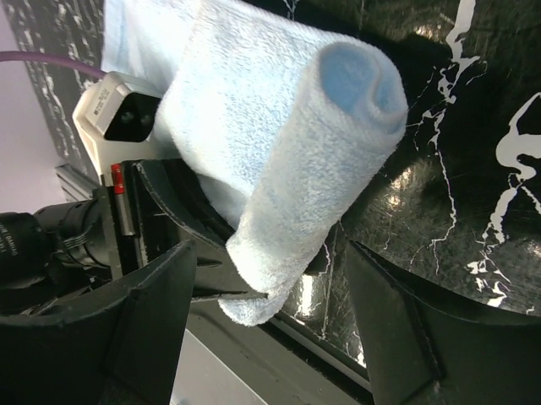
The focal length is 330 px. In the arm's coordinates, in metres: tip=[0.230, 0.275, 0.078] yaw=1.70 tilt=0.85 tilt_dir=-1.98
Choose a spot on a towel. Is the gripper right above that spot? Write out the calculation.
Towel: pixel (275, 117)
Spot straight below the gripper: (307, 226)
Error right in the image ≈ -0.037 m
Error up in the image ≈ 0.047 m
Image right, in the arm's axes = (cos(yaw), sin(yaw)) = (cos(1.70), sin(1.70)) = (-0.129, 0.992)
Image up, in the arm's axes = (-sin(yaw), cos(yaw)) = (-0.992, -0.129)
Move = error right * image right + error up * image up = -0.037 * (-0.129, 0.992) + 0.047 * (-0.992, -0.129) = (-0.042, -0.043) m
Target = tip + move = (0.230, 0.275) + (-0.042, -0.043) = (0.188, 0.232) m
Length of the move = sqrt((-0.042)^2 + (-0.043)^2) = 0.060 m
Lined up (within 0.02 m)? 0.060 >= 0.02, so no
